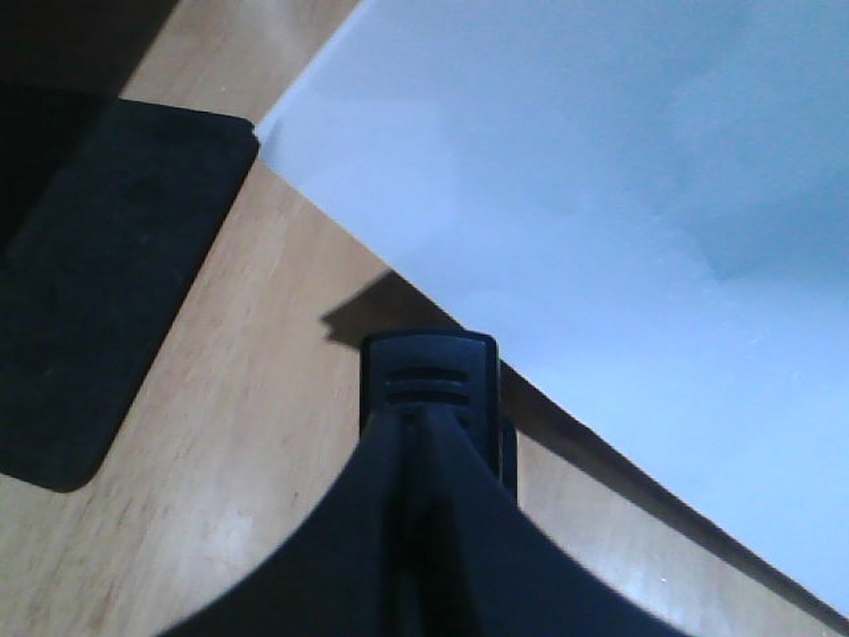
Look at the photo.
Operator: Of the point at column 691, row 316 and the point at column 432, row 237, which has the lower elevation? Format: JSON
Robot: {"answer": "point at column 691, row 316"}
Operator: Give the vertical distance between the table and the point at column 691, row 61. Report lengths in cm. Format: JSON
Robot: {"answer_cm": 9.0}
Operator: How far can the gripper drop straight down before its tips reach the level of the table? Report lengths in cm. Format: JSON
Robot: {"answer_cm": 11.0}
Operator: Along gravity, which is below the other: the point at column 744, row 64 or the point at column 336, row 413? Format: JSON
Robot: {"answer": "point at column 336, row 413"}
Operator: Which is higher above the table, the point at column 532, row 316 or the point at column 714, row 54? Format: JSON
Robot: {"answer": "point at column 714, row 54"}
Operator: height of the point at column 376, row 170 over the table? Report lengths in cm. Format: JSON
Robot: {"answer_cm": 7.0}
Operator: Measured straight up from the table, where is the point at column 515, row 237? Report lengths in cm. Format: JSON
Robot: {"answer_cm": 4.6}
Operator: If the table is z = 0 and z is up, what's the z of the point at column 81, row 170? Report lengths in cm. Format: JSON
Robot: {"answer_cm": 0.0}
